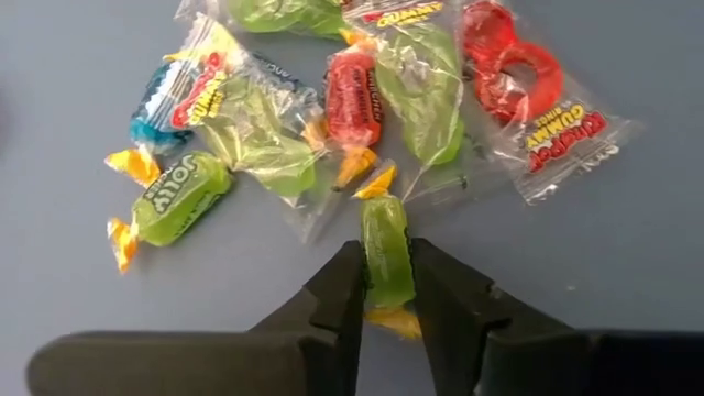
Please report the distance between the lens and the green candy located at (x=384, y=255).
3.9 in
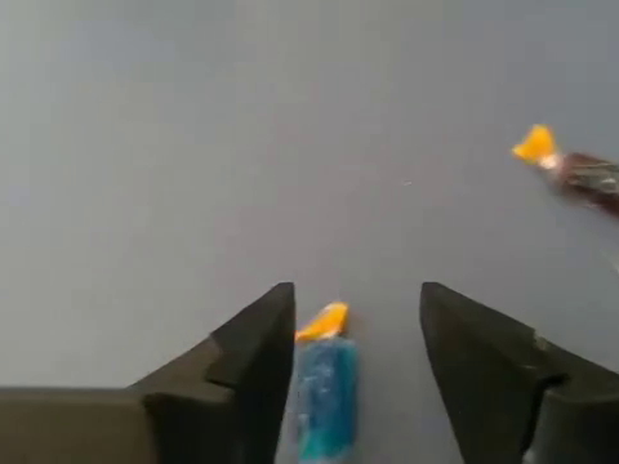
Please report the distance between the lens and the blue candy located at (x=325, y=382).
4.4 in
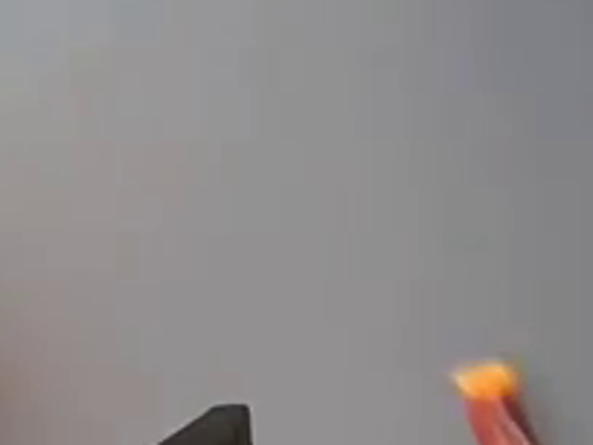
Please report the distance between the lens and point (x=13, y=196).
17.3 in
